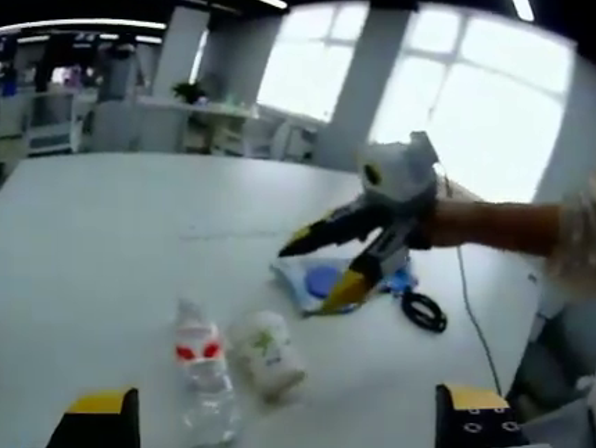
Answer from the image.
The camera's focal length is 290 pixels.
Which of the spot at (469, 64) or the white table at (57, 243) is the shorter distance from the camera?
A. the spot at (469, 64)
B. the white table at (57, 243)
B

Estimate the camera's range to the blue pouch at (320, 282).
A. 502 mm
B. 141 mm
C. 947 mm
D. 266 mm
A

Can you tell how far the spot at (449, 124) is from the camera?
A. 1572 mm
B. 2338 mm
B

